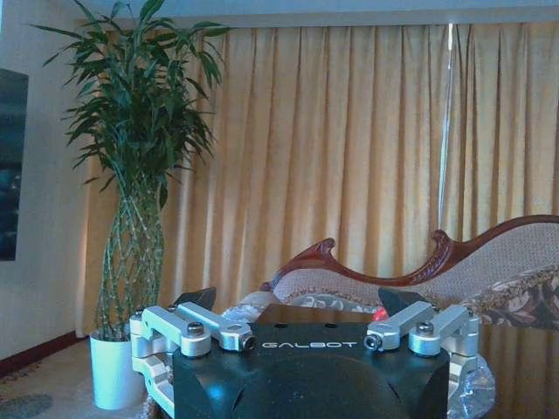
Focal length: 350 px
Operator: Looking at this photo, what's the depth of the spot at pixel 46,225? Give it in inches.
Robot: Along the camera's viewing axis, the spot at pixel 46,225 is 86.6 inches out.
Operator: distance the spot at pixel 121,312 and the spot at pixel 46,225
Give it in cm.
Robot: The Euclidean distance from the spot at pixel 121,312 to the spot at pixel 46,225 measures 88.3 centimeters.
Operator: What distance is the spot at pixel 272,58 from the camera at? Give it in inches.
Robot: The spot at pixel 272,58 is at a depth of 94.7 inches.
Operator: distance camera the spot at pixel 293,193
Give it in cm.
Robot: The spot at pixel 293,193 has a depth from the camera of 235.2 centimeters.
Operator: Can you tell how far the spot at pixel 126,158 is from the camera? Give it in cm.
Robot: The range from the camera to the spot at pixel 126,158 is 172.0 centimeters.
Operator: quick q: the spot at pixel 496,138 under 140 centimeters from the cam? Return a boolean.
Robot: false
